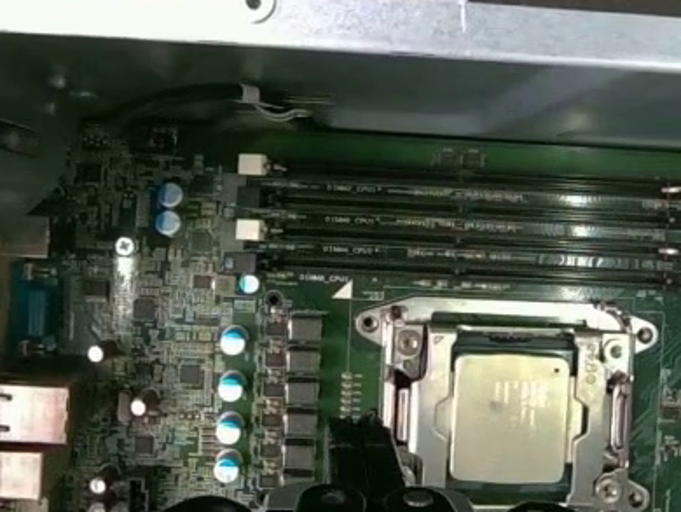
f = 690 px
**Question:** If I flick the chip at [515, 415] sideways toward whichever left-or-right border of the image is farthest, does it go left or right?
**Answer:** Left.

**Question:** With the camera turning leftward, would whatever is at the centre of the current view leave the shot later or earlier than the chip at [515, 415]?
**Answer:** Later.

